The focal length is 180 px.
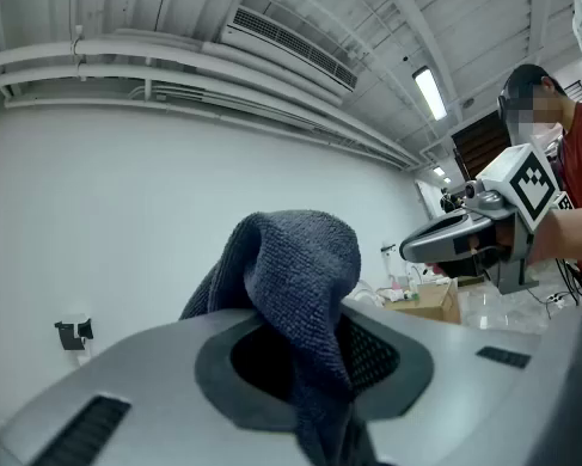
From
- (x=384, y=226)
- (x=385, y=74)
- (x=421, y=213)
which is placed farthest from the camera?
(x=421, y=213)

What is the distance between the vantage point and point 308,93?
1324 mm

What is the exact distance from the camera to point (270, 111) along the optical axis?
1.483 meters

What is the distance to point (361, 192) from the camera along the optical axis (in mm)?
2328

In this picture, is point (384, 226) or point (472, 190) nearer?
point (472, 190)

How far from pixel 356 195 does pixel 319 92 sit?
1338 mm

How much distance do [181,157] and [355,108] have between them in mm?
2160

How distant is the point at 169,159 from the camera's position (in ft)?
3.504

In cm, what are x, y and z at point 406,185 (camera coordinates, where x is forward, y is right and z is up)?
(377.0, 282.7, 111.9)

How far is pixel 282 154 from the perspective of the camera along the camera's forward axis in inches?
66.13

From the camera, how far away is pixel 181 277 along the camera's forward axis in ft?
3.167

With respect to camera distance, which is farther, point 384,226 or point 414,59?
point 384,226

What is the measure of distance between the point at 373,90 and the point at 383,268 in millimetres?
2245

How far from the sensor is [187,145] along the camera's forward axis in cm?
116.1

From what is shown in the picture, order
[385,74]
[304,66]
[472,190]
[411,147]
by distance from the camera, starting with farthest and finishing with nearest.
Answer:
[411,147] > [385,74] > [304,66] > [472,190]

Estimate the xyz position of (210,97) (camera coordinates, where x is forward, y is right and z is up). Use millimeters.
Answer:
(1179, -681, 1079)

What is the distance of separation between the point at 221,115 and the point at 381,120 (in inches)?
91.86

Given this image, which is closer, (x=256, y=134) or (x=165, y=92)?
(x=165, y=92)

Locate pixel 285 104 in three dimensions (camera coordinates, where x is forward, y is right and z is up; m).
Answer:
(1.337, -0.073, 1.110)

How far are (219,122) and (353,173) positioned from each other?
1819mm

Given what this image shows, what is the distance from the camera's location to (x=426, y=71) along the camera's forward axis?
1.042 m

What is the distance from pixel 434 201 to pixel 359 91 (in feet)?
15.483

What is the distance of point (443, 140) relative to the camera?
2.575 metres
